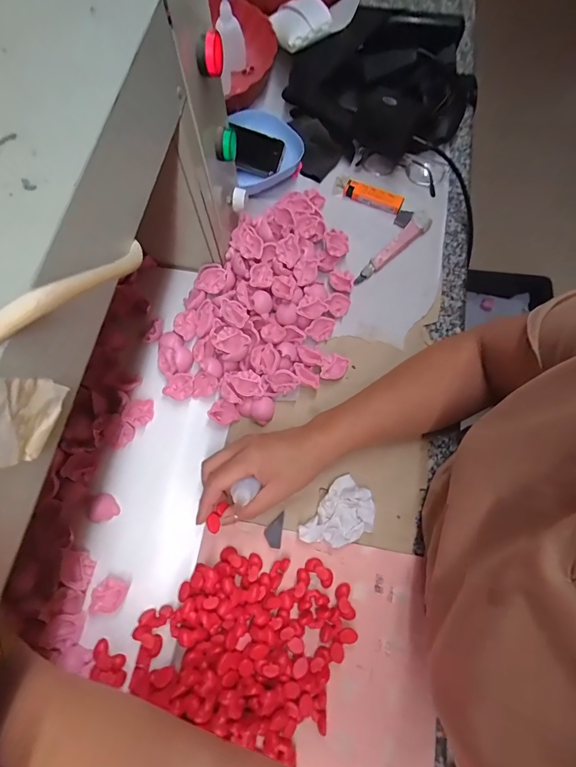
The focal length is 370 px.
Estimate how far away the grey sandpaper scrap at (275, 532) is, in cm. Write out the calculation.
Opposite edges: (282, 511), (277, 549)
Physical size across the line of sight ≈ 4.0 cm
Apparent size = √((282 − 277)² + (549 − 511)²) = 38 px
Distance = focal length × physical size ÷ apparent size = 370 × 4.0 ÷ 38 = 38.9 cm
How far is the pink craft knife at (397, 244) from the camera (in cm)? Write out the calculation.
Opposite edges: (425, 213), (356, 285)
Physical size across the line of sight ≈ 13.0 cm
Apparent size = √((425 − 356)² + (285 − 213)²) = 100 px
Distance = focal length × physical size ÷ apparent size = 370 × 13.0 ÷ 100 = 48.1 cm
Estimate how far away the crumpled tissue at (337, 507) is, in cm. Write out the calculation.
Opposite edges: (352, 477), (302, 541)
Physical size across the line of sight ≈ 8.4 cm
Apparent size = √((352 − 302)² + (541 − 477)²) = 81 px
Distance = focal length × physical size ÷ apparent size = 370 × 8.4 ÷ 81 = 38.4 cm
